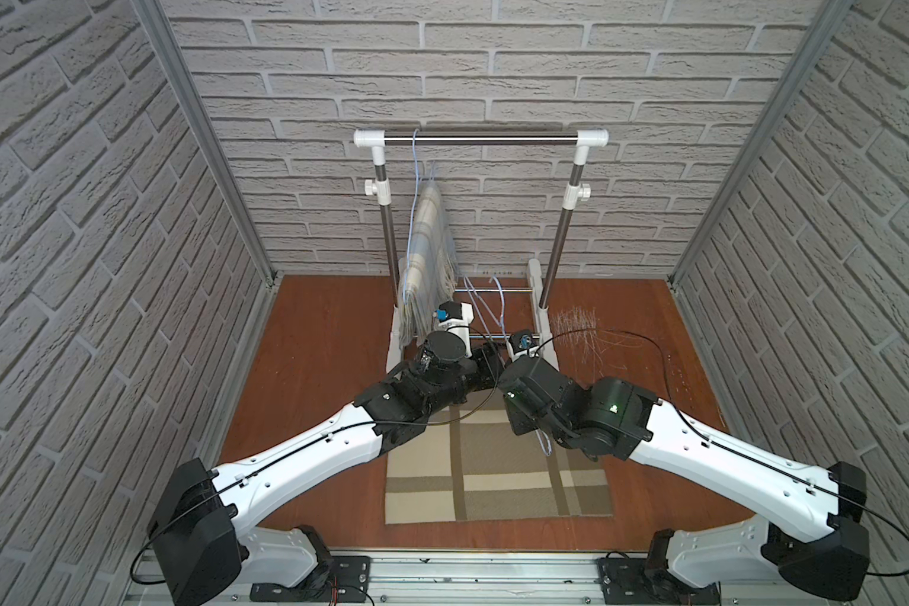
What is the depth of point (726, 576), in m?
0.57
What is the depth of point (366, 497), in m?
0.84
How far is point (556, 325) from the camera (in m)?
1.13
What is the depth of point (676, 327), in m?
1.14
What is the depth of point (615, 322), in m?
1.14
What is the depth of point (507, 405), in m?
0.63
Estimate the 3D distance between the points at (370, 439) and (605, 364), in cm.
72.1
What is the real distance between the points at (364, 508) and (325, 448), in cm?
41.7
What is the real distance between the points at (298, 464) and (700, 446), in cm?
42.5
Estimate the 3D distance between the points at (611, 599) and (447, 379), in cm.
52.1
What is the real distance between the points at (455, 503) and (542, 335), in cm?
44.0
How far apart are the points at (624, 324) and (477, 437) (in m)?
0.51
